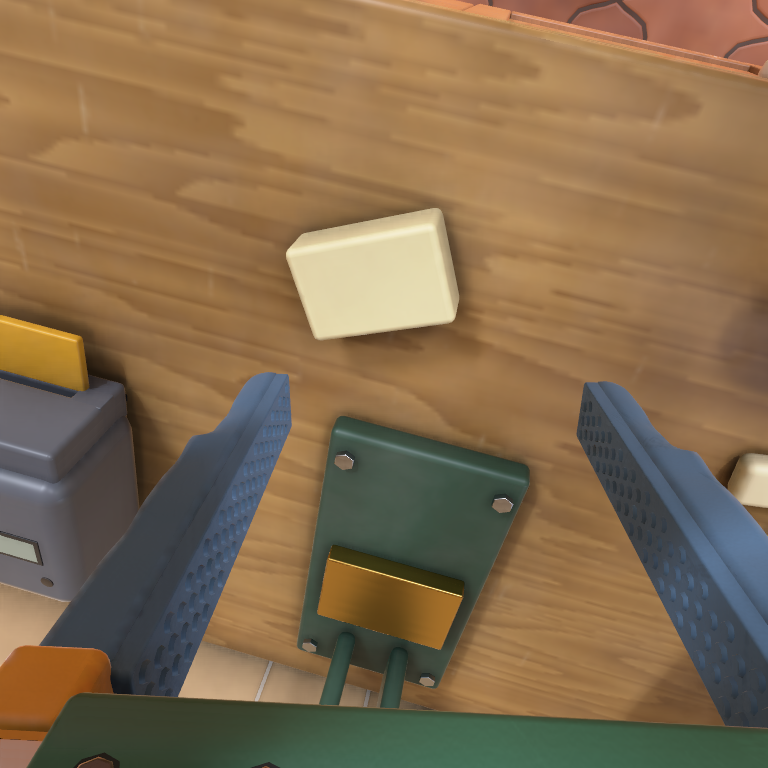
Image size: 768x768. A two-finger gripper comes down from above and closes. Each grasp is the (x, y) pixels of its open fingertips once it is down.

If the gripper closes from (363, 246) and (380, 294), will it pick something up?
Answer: No

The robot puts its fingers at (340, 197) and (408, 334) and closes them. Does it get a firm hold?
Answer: Yes

